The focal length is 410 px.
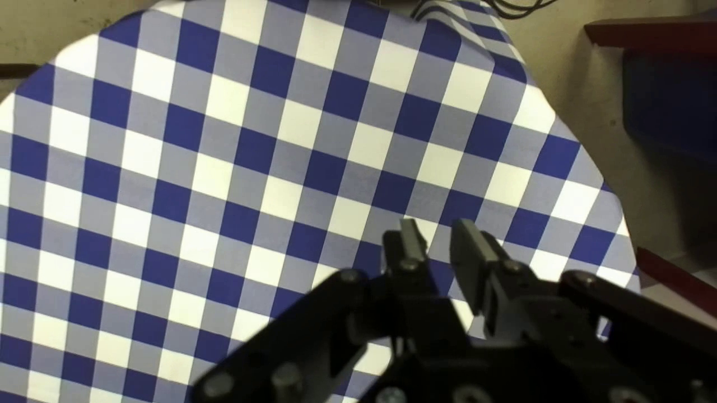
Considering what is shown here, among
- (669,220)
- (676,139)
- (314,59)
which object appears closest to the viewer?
(314,59)

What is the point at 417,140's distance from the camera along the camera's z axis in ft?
1.488

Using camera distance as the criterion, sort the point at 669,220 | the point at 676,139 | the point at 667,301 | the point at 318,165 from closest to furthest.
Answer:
1. the point at 318,165
2. the point at 676,139
3. the point at 667,301
4. the point at 669,220

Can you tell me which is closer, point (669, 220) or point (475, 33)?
point (475, 33)

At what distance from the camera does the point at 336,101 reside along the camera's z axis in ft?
1.454

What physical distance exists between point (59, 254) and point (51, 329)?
106 millimetres

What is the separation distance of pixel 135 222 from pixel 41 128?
0.141 metres

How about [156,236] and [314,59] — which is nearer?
[314,59]

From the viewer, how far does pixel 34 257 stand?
49.4cm

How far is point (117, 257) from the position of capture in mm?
492

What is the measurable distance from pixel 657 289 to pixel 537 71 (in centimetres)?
72.0

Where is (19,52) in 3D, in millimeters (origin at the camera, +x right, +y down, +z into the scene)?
(-927, -410, 1123)

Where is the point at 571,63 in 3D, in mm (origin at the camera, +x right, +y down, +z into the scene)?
(584, -385, 1134)

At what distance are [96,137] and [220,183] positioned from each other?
143 millimetres

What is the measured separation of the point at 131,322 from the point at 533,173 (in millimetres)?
517

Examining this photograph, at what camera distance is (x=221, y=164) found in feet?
1.516

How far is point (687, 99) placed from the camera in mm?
901

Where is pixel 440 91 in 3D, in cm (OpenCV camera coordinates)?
(8.6, -12.0, 44.0)

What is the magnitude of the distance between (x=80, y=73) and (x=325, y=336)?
1.561ft

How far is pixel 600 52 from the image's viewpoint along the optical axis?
112.5cm

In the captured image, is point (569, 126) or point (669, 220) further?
point (669, 220)

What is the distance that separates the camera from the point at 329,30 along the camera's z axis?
1.395 ft

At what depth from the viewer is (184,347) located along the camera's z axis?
52.3 cm
